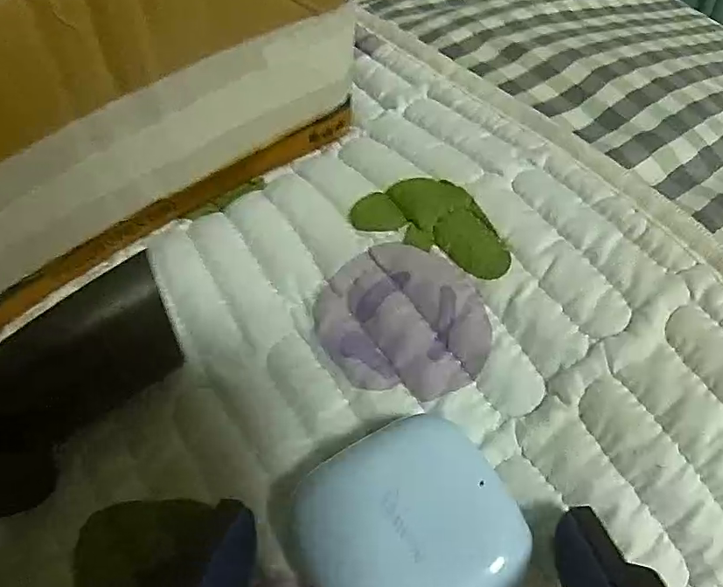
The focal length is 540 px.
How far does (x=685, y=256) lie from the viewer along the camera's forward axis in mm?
128

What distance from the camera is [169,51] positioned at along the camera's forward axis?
12.5 cm

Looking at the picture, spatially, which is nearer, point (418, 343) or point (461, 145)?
point (418, 343)

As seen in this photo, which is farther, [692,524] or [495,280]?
[495,280]

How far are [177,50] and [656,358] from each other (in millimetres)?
145

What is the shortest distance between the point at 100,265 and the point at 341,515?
0.119 m

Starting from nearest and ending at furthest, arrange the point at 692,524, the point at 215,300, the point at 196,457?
the point at 692,524
the point at 196,457
the point at 215,300

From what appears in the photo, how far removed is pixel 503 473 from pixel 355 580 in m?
0.044

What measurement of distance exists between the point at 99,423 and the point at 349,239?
8.9 cm

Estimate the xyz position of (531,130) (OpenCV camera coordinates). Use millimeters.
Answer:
(55, -56, 169)

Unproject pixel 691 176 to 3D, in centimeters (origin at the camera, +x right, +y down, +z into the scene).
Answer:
(10.9, -4.3, 15.5)

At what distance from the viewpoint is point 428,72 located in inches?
7.97

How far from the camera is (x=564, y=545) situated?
0.318 ft

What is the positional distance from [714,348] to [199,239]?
15.4 cm

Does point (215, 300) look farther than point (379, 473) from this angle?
Yes

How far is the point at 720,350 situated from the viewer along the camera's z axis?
0.113 m

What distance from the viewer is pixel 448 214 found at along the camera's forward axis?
0.508 ft

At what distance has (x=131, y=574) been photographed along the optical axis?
0.112m

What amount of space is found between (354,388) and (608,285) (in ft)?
0.236

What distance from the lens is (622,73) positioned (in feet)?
0.628

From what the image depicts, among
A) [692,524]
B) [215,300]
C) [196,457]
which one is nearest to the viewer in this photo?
[692,524]

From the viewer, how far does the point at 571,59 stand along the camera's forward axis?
0.199m

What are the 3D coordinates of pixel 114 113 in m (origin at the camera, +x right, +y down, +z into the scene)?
(-0.067, -0.050, 0.129)
